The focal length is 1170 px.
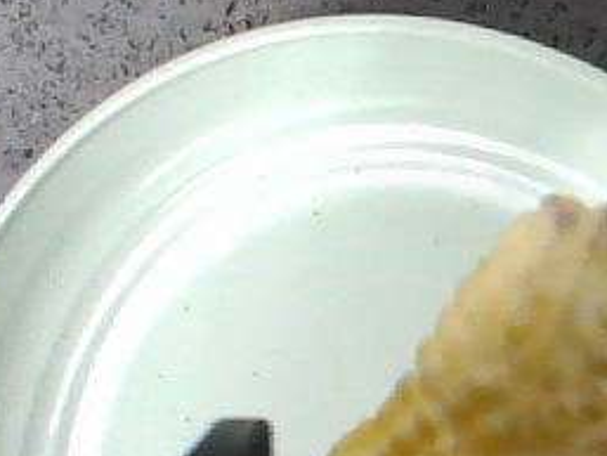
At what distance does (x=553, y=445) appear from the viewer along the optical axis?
108 millimetres

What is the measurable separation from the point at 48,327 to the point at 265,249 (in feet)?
0.163

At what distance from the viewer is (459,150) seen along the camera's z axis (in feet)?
0.671

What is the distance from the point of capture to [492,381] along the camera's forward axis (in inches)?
4.39

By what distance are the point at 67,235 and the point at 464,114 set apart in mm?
86

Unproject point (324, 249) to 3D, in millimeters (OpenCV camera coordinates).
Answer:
(4, 4, 222)

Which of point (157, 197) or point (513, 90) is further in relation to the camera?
point (157, 197)

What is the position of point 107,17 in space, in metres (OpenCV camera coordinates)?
(-0.042, -0.046, 0.262)

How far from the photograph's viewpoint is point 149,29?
10.06 inches

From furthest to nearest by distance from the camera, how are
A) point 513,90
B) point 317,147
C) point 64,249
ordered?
point 64,249 → point 317,147 → point 513,90

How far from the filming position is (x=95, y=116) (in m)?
0.225

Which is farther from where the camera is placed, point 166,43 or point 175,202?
point 166,43

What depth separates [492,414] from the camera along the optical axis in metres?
0.110

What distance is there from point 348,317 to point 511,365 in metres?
0.109

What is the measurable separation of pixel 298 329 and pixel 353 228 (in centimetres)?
2.3

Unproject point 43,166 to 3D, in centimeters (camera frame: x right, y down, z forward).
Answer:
(-4.9, -1.2, 23.1)

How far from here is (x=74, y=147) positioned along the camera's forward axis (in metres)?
0.229

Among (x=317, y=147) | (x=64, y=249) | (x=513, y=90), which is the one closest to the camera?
(x=513, y=90)

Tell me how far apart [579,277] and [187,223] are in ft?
0.423

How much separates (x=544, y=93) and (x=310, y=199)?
5.5 cm

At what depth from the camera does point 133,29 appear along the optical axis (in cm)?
25.8

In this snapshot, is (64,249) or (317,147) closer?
(317,147)

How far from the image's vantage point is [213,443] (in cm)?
11.0
